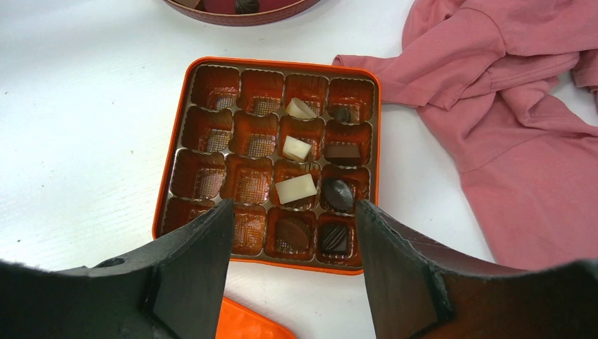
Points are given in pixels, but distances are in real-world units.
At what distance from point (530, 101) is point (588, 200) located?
4.58 inches

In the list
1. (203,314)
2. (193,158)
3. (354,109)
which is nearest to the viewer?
(203,314)

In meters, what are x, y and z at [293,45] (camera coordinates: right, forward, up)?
(-0.005, 0.356, 0.146)

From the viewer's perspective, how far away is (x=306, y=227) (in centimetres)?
28.1

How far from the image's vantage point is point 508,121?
1.055 feet

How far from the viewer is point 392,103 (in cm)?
32.3

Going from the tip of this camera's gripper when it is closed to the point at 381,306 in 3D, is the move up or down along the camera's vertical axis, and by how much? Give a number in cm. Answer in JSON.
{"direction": "down", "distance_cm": 3.0}

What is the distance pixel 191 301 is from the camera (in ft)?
0.29

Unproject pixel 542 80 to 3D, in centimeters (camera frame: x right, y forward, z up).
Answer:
(25.3, 31.1, 9.2)

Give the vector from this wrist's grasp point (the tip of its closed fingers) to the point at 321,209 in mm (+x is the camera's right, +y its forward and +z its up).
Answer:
(22, 111, -16)

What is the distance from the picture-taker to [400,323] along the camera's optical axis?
3.40 inches

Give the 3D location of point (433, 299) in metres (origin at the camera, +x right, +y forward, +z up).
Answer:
(0.029, 0.065, -0.028)

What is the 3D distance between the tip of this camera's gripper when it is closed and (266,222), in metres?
0.13

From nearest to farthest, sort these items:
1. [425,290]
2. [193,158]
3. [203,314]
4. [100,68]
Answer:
[425,290] → [203,314] → [193,158] → [100,68]

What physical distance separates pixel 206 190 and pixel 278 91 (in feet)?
0.40

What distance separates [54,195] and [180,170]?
15.4cm

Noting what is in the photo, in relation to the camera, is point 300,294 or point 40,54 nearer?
point 300,294

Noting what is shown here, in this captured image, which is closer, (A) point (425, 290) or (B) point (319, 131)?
(A) point (425, 290)

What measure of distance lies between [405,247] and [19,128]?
1.373ft

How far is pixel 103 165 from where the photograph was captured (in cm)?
31.8

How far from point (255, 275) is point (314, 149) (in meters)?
0.14

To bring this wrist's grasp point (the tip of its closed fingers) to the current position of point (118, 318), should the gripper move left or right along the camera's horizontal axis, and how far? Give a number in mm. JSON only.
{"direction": "left", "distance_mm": 32}

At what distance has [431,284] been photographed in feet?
0.22

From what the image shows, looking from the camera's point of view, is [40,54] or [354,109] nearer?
[354,109]

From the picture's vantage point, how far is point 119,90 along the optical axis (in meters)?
0.34

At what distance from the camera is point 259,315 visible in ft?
0.92

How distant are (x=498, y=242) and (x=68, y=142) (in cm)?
45.2
